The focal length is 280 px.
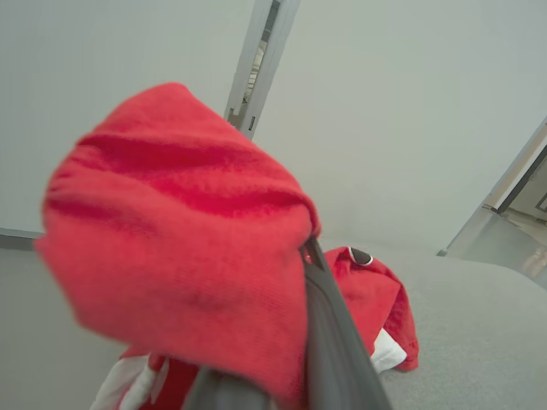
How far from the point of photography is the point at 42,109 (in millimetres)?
553

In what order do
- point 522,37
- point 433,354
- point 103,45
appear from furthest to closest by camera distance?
point 522,37 > point 103,45 > point 433,354

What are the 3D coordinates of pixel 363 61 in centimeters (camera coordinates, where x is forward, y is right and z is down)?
(67.2, 22.1, -35.0)

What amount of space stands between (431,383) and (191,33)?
0.706 metres

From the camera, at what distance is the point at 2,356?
0.492 metres

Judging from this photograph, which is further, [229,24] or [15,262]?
[15,262]

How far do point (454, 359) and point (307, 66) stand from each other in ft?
2.062

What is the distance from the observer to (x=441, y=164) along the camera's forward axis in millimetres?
917

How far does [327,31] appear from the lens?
0.617 m

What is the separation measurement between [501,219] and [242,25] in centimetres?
435.5

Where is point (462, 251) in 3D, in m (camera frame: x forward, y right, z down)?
(2.106, 1.462, 0.363)

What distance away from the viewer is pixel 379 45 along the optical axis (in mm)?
661

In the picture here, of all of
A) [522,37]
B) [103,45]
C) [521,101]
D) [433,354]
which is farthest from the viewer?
[521,101]

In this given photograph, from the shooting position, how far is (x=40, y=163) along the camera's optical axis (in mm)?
605

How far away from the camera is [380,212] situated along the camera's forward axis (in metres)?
0.962

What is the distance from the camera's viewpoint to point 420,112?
78.9cm

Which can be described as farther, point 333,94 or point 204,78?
point 333,94

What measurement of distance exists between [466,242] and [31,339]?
9.048 ft

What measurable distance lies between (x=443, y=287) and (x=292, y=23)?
0.640m

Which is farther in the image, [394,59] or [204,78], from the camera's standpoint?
[394,59]

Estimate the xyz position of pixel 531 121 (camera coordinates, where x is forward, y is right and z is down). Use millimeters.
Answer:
(922, 897, -290)

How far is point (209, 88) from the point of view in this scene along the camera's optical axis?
0.620 m

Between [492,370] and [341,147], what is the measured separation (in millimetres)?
580
